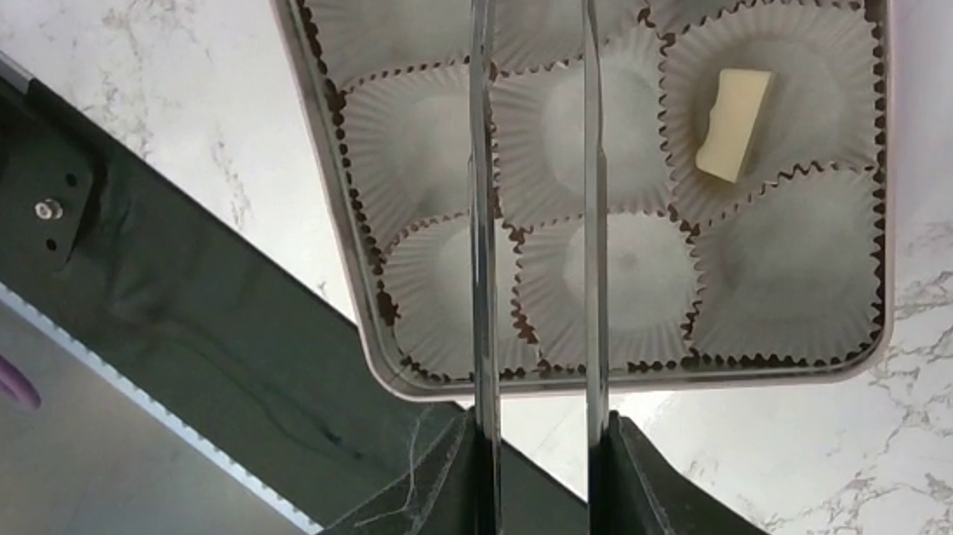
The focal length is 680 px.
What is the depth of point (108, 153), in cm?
31.9
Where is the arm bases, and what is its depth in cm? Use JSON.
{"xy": [39, 178], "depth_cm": 32.3}
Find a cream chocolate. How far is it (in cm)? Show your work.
Position in the image: (739, 118)
Endpoints: (715, 176), (747, 70)
Apparent size = √((747 - 715)² + (176 - 70)²) = 111 px
True size ≈ 3.4 cm
Distance from the camera = focal length × true size / apparent size = 680 × 3.4 / 111 = 20.8 cm
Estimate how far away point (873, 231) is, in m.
0.21
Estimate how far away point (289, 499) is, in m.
0.36
